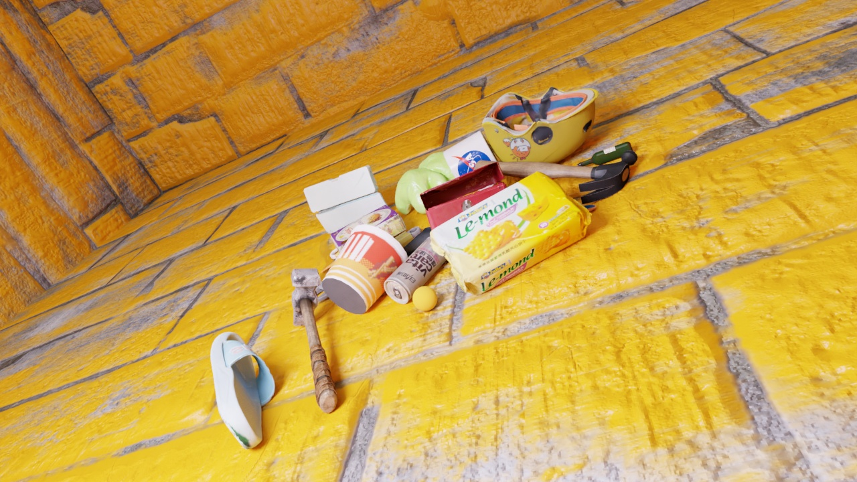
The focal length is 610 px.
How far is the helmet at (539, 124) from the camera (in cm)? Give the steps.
Edge pixels: (482, 122), (592, 124)
True size across the line of sight ≈ 22.9 cm
Apparent size = √((592 - 482)² + (124 - 122)²) = 110 px
Distance = focal length · true size / apparent size = 610 · 22.9 / 110 = 127.0 cm
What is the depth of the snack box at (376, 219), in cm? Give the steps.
Edge pixels: (336, 246), (398, 214)
True size across the line of sight ≈ 15.2 cm
Apparent size = √((398 - 336)² + (246 - 214)²) = 70 px
Distance = focal length · true size / apparent size = 610 · 15.2 / 70 = 132.5 cm
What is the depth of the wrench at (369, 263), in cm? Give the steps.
Edge pixels: (388, 233), (339, 306)
True size across the line of sight ≈ 18.1 cm
Apparent size = √((388 - 339)² + (306 - 233)²) = 88 px
Distance = focal length · true size / apparent size = 610 · 18.1 / 88 = 125.5 cm
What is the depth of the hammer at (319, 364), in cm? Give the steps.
Edge pixels: (302, 268), (322, 411)
True size across the line of sight ≈ 23.5 cm
Apparent size = √((322 - 302)² + (411 - 268)²) = 144 px
Distance = focal length · true size / apparent size = 610 · 23.5 / 144 = 99.5 cm
